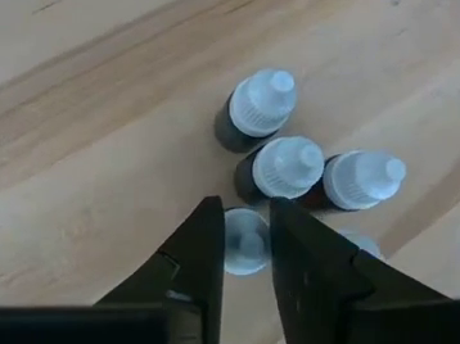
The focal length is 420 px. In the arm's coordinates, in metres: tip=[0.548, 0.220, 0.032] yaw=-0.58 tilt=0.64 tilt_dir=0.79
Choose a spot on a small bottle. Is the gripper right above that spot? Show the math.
Small bottle: pixel (280, 170)
Going straight down, the gripper lands at: (252, 221)
Error right in the picture ≈ 0.007 m
Error up in the picture ≈ 0.014 m
Picture right, in the arm's axes = (cos(yaw), sin(yaw)) = (cos(-0.58), sin(-0.58)) = (0.836, -0.548)
Picture up, in the arm's axes = (-sin(yaw), cos(yaw)) = (0.548, 0.836)
Move = error right × picture right + error up × picture up = 0.007 × (0.836, -0.548) + 0.014 × (0.548, 0.836) = (0.014, 0.008) m
Goal = tip + move = (0.548, 0.220) + (0.014, 0.008) = (0.562, 0.228) m
Length of the move = √(0.014² + 0.008²) = 0.016 m
Lined up (within 0.02 m)? 0.016 < 0.02, so yes
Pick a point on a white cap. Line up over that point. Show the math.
White cap: pixel (262, 100)
Going straight down, the gripper lands at: (252, 221)
Error right in the picture ≈ 0.002 m
Error up in the picture ≈ 0.032 m
Picture right, in the arm's axes = (cos(yaw), sin(yaw)) = (cos(-0.58), sin(-0.58)) = (0.836, -0.548)
Picture up, in the arm's axes = (-sin(yaw), cos(yaw)) = (0.548, 0.836)
Move = error right × picture right + error up × picture up = 0.002 × (0.836, -0.548) + 0.032 × (0.548, 0.836) = (0.019, 0.026) m
Goal = tip + move = (0.548, 0.220) + (0.019, 0.026) = (0.567, 0.246) m
Length of the move = √(0.019² + 0.026²) = 0.032 m
Already lined up (within 0.02 m)? 0.032 ≥ 0.02, so no
